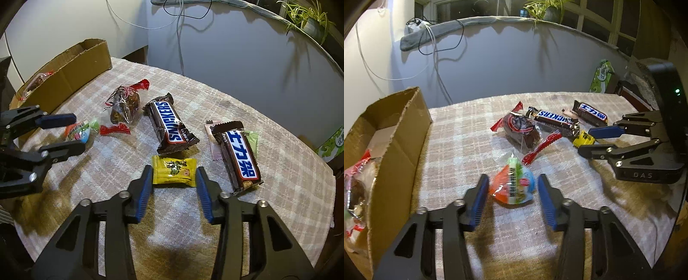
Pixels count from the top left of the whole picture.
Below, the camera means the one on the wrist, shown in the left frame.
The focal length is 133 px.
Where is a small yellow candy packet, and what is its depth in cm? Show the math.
Position in the image: (174, 171)
Edges: (173, 184), (174, 158)
Span in the image = √((174 - 173)² + (184 - 158)²) = 26 px
Physical span ≈ 2.4 cm
Depth = focal length · physical span / span in the image = 133 · 2.4 / 26 = 12.3 cm
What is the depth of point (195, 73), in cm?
60.8
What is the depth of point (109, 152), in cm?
13.5
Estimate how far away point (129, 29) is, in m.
0.442
